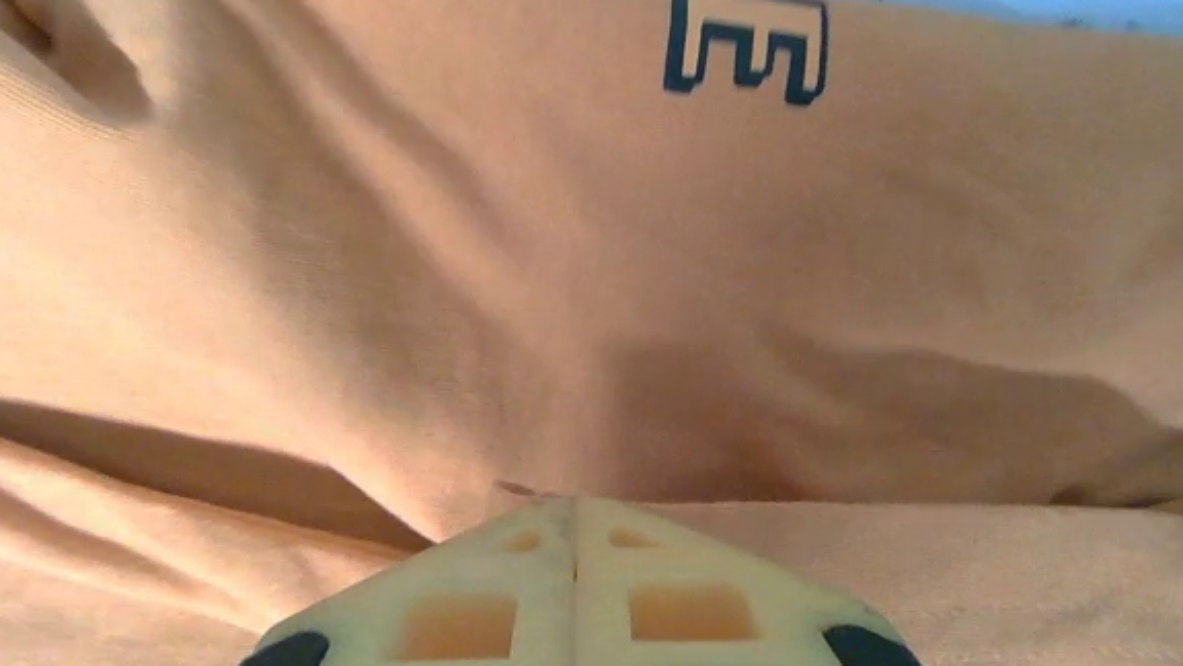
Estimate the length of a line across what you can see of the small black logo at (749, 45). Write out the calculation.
True span ≈ 2.6 cm
Opposite edges: (668, 36), (827, 54)
Span in pixels = sqrt((827 - 668)^2 + (54 - 36)^2) = 160 px
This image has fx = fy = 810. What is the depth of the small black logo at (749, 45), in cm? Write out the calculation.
Depth = focal length * true span / span in pixels = 810 * 2.6 / 160 = 13.2 cm
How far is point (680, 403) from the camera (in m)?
0.136
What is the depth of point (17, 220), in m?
0.116
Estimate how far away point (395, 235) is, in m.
0.124
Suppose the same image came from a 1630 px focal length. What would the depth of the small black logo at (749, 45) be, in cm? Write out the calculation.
Depth = focal length * true span / span in pixels = 1630 * 2.6 / 160 = 26.5 cm
